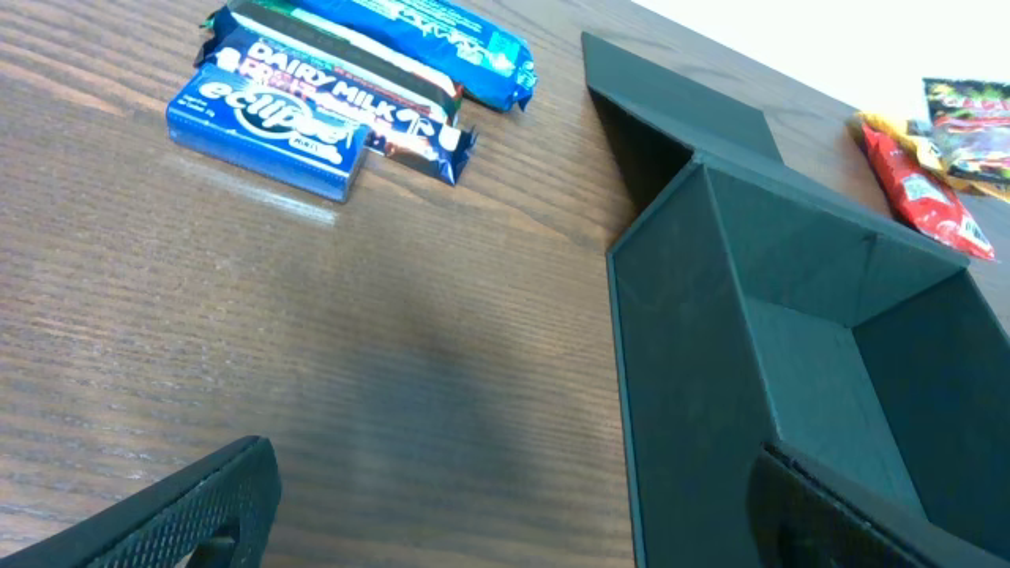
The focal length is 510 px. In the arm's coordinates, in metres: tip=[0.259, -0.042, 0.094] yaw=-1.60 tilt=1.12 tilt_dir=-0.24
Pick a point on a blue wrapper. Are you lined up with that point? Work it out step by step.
Blue wrapper: pixel (240, 120)
Going straight down, the gripper lands at: (380, 548)
Gap right in the image: about -0.090 m
Gap up in the image: about 0.157 m
Image right, in the arm's axes = (cos(yaw), sin(yaw)) = (cos(-1.60), sin(-1.60)) = (-0.029, -1.000)
Image up, in the arm's axes = (-sin(yaw), cos(yaw)) = (1.000, -0.029)
Move = gap right * image right + gap up * image up = -0.090 * (-0.029, -1.000) + 0.157 * (1.000, -0.029) = (0.160, 0.085) m
New position = tip + move = (0.259, -0.042) + (0.160, 0.085) = (0.419, 0.043) m
Length of the move = sqrt(0.160^2 + 0.085^2) = 0.181 m
Lined up (within 0.02 m)? 0.181 >= 0.02, so no
